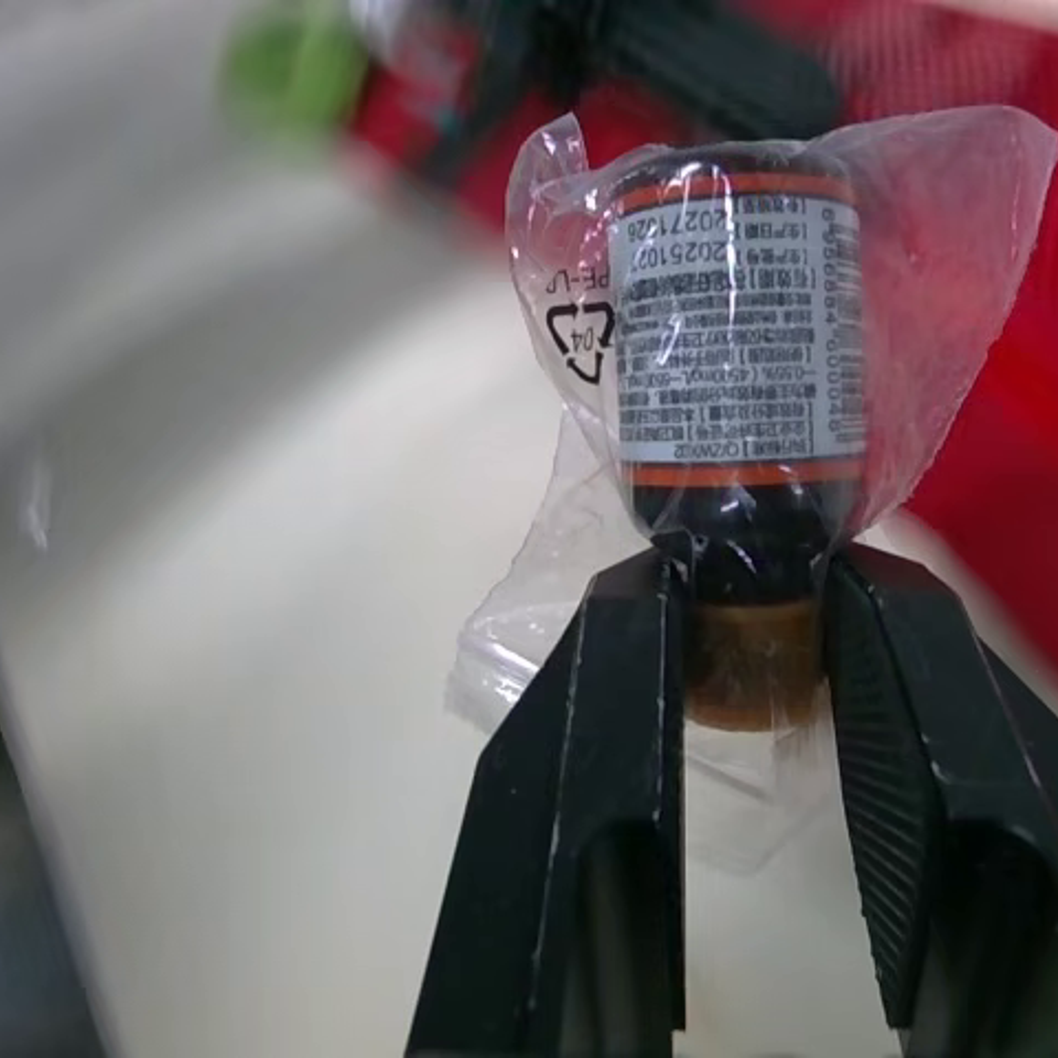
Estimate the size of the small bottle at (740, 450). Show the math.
Physical span: about 6.2 cm
Opposite edges: (731, 145), (750, 727)
Span in pixels = sqrt((750 - 731)^2 + (727 - 145)^2) = 582 px
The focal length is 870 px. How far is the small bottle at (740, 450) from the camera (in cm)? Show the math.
Depth = focal length * physical span / span in pixels = 870 * 6.2 / 582 = 9.3 cm
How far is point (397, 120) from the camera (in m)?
0.325
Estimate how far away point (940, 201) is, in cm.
10.2
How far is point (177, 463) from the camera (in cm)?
27.3
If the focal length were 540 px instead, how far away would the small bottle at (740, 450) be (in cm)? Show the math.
Depth = focal length * physical span / span in pixels = 540 * 6.2 / 582 = 5.8 cm
